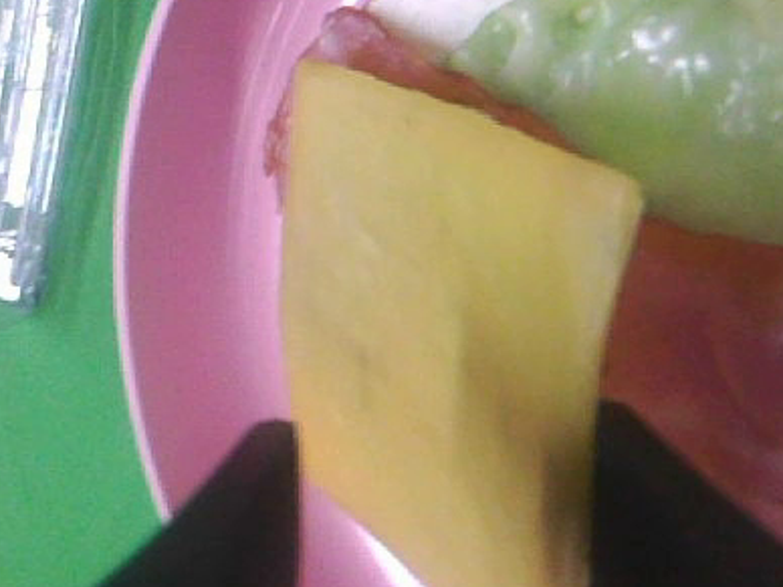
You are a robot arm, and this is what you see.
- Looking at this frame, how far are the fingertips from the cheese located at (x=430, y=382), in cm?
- The fingertips are 2.3 cm from the cheese located at (x=430, y=382).
